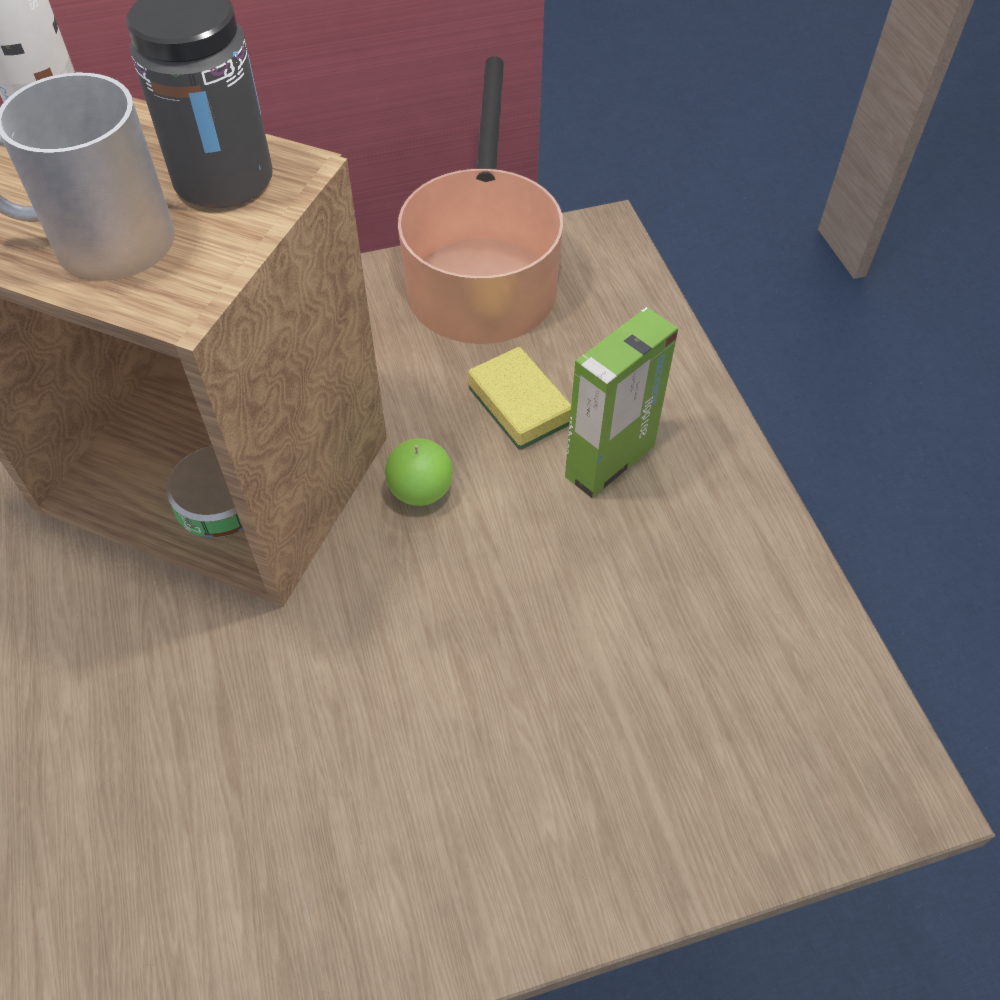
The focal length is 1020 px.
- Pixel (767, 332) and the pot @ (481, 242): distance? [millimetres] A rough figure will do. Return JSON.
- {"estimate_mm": 1226}
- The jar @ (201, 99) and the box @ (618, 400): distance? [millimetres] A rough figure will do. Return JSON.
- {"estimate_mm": 405}
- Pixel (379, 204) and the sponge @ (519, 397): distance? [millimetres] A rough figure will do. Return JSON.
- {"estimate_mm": 689}
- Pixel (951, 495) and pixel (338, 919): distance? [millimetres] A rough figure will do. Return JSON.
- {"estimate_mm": 1615}
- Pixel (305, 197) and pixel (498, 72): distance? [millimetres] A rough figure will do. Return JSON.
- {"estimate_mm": 538}
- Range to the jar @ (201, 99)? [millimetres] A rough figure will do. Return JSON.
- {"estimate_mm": 637}
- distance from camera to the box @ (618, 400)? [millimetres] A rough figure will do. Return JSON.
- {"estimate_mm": 871}
